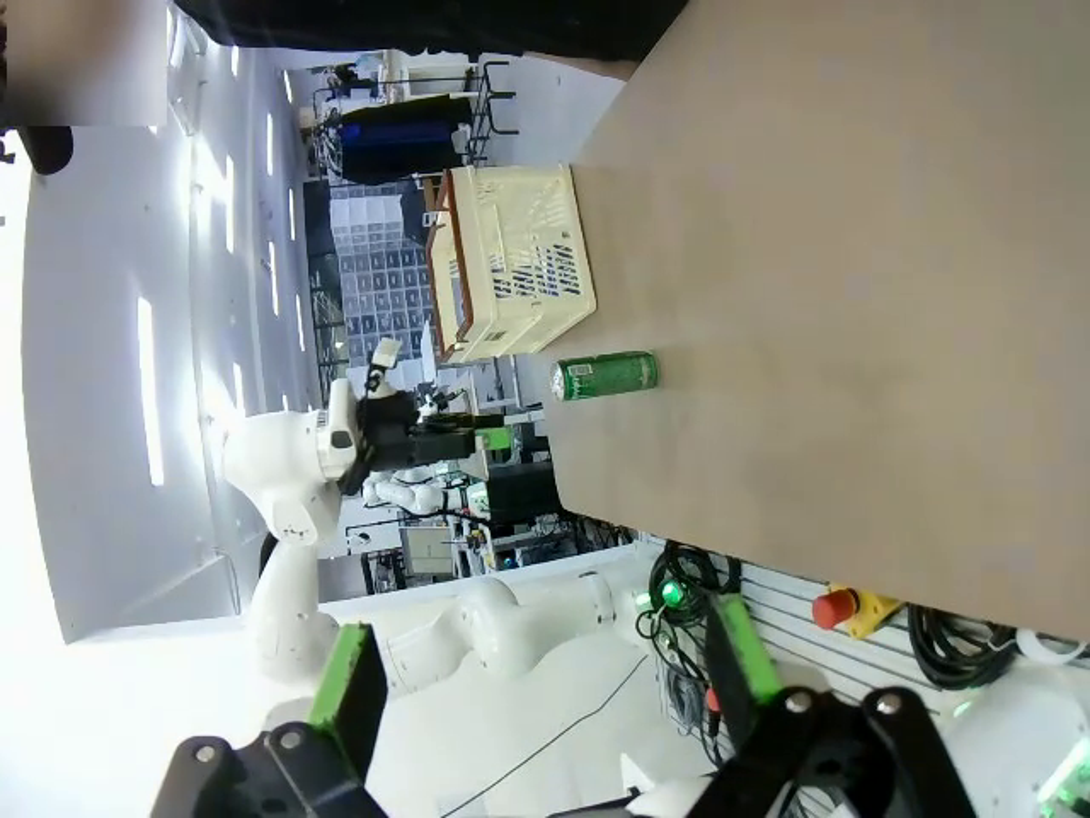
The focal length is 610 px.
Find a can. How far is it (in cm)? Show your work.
Position in the image: (603, 375)
Endpoints: (552, 382), (657, 367)
Size in the image = √((657 − 552)² + (382 − 367)²) = 106 px
Real size ≈ 14.0 cm
Distance = focal length × real size / size in the image = 610 × 14.0 / 106 = 80.6 cm
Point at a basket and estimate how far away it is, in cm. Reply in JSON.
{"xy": [511, 256], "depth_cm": 93.8}
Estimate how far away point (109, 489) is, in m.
2.525
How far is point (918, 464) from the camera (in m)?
0.397
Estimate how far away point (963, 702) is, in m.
0.471
